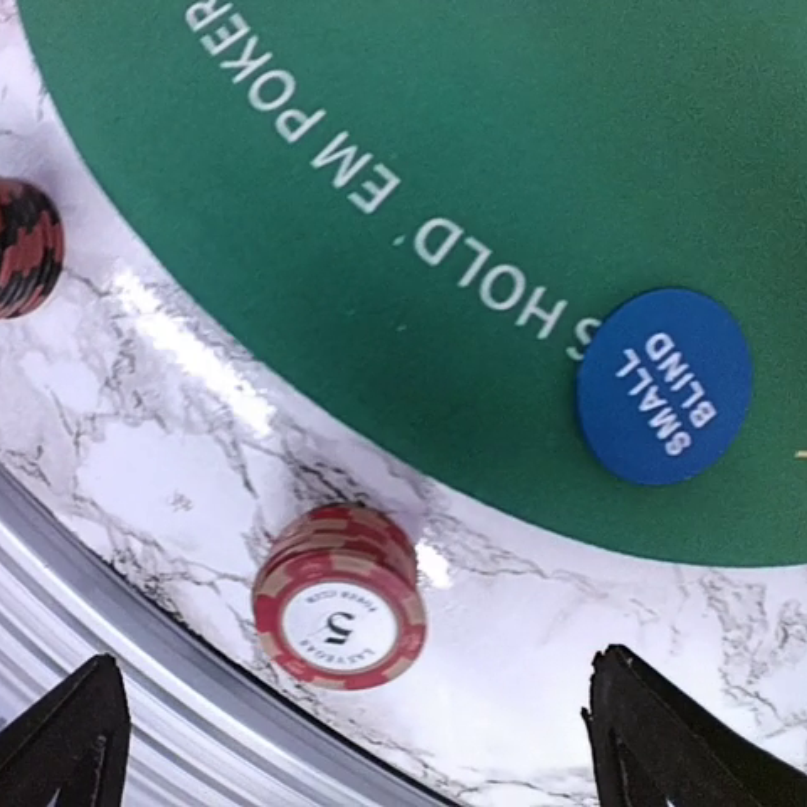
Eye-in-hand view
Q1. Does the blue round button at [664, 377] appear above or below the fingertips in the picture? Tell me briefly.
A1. In the picture, the blue round button at [664, 377] is above the fingertips.

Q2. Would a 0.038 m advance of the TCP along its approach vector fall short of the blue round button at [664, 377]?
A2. Yes.

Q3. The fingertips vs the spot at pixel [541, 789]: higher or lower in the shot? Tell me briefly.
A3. In the shot, the fingertips appear higher than the spot at pixel [541, 789].

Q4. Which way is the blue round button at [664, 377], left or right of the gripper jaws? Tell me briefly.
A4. Measured against the claw, the blue round button at [664, 377] lies right.

